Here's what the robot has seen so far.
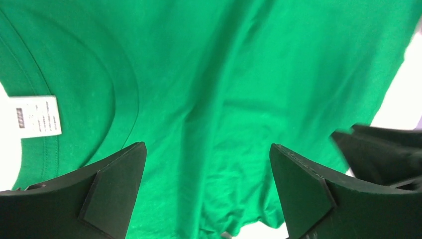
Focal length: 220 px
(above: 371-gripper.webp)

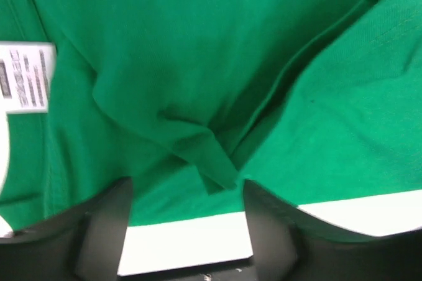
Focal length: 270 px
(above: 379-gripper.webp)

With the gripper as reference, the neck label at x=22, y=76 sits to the left.
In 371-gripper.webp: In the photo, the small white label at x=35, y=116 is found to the left of the gripper.
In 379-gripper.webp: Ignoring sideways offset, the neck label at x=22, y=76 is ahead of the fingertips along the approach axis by 3 cm.
